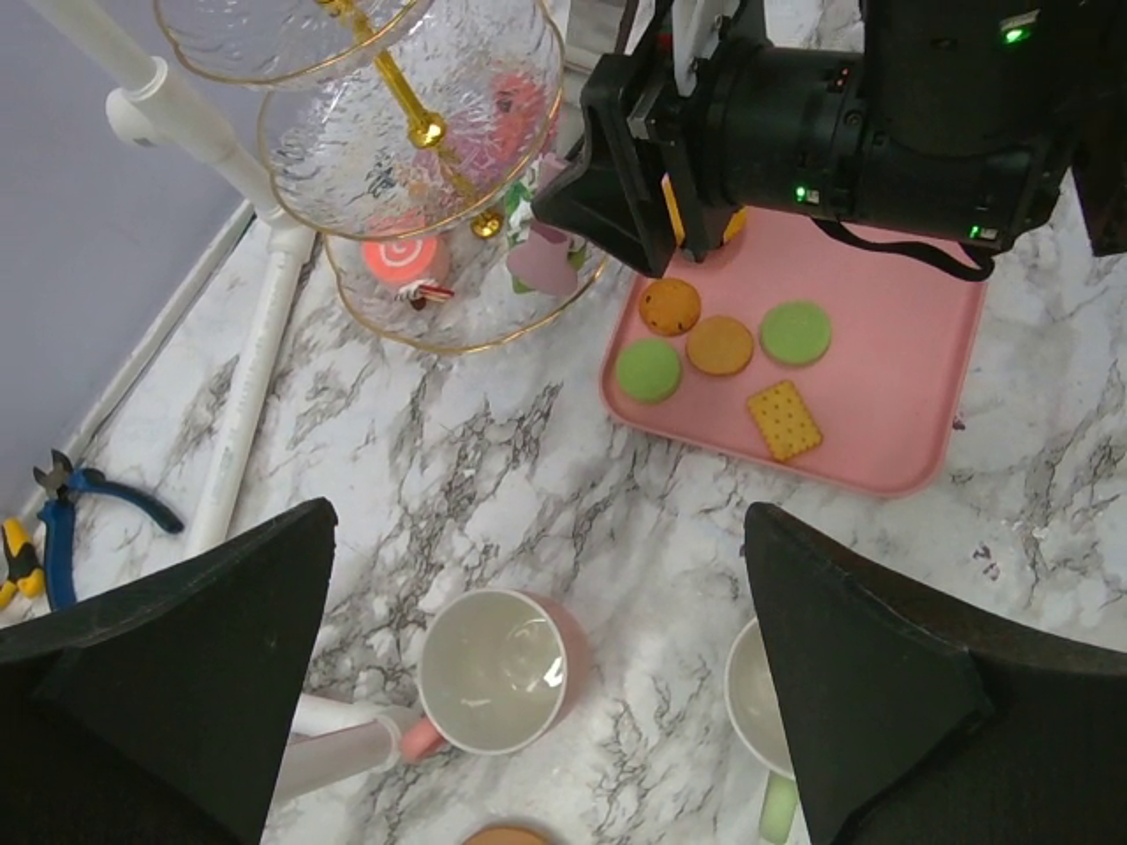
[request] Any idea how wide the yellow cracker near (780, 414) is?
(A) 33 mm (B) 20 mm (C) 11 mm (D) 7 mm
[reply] A
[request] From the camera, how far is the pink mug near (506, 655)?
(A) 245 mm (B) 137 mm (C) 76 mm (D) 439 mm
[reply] D
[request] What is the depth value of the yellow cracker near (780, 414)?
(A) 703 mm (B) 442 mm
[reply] B
